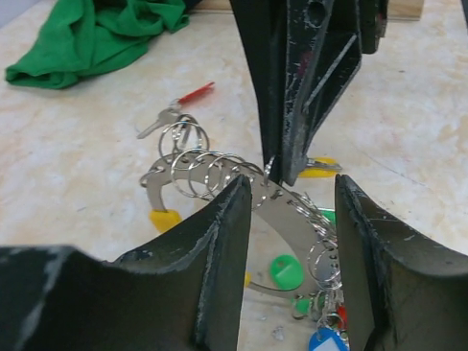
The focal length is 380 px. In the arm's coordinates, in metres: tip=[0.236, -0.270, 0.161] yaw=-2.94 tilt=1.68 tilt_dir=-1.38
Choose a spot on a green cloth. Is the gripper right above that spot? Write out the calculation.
Green cloth: at (101, 25)
Spot straight below the gripper: (317, 312)
Gap right in the image ≈ -0.254 m
Gap up in the image ≈ 0.337 m
Image right, in the arm's axes = (cos(yaw), sin(yaw)) = (cos(-2.94), sin(-2.94)) = (-0.980, -0.200)
Image up, in the arm's axes = (-sin(yaw), cos(yaw)) = (0.200, -0.980)
Move = gap right × image right + gap up × image up = -0.254 × (-0.980, -0.200) + 0.337 × (0.200, -0.980) = (0.316, -0.279) m
Goal = tip + move = (0.236, -0.270) + (0.316, -0.279) = (0.552, -0.549) m
Length of the move = √(0.316² + (-0.279)²) = 0.422 m
Lined up (within 0.02 m)? 0.422 ≥ 0.02, so no
